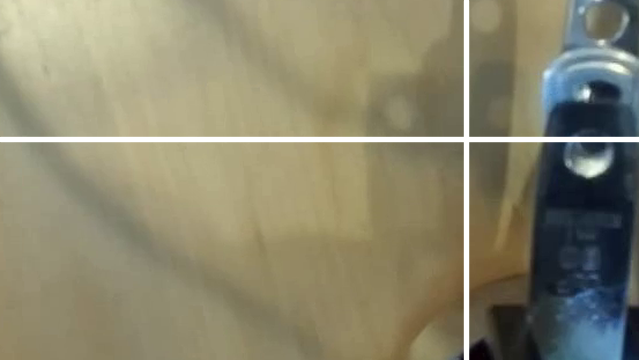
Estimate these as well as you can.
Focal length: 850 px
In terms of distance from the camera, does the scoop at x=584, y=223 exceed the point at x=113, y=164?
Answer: no
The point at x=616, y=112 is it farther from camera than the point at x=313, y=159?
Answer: no
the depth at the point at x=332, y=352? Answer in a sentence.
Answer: Seen from the camera, the point at x=332, y=352 lies at a depth of 23.1cm.
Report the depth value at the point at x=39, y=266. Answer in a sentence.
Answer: The camera depth at the point at x=39, y=266 is 22.7cm.
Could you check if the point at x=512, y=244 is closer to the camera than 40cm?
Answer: yes
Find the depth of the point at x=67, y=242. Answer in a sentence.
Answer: By my estimate, the point at x=67, y=242 is 22.6cm from the camera.
